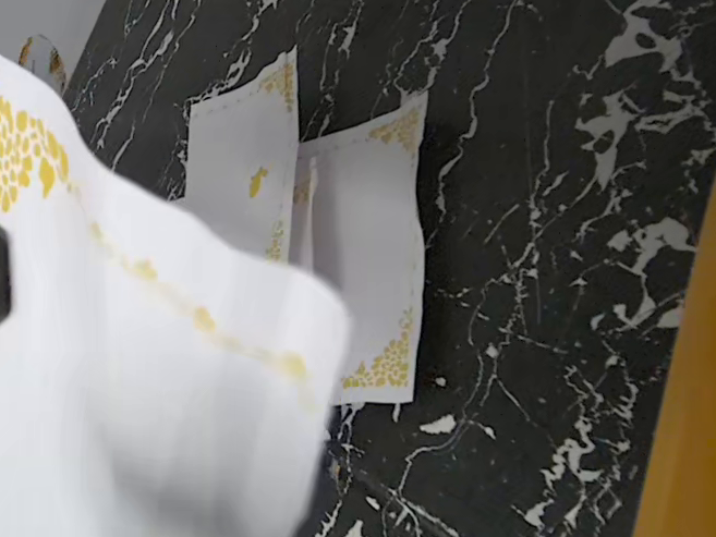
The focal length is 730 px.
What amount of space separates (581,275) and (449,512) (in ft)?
0.33

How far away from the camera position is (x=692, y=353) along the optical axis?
238 millimetres

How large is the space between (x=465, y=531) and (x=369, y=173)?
6.34 inches

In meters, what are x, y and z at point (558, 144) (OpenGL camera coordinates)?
(0.078, 0.050, -0.357)

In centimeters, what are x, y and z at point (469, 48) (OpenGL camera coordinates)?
(5.0, 10.3, -40.1)

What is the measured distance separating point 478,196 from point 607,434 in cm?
10.8

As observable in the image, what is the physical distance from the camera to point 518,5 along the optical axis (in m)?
0.39

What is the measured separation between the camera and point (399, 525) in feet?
1.11

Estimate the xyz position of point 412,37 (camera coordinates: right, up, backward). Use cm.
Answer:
(2.6, 11.7, -42.5)

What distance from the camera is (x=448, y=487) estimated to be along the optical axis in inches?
13.09

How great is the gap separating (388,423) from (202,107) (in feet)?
0.80

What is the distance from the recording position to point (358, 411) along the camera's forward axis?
36.6 centimetres

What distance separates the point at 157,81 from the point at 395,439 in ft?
1.14

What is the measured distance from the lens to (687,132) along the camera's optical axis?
0.33 meters

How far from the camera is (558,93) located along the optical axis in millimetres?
366

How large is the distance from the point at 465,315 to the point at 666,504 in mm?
133

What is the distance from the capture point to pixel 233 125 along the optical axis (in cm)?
47.2

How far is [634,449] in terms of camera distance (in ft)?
1.00
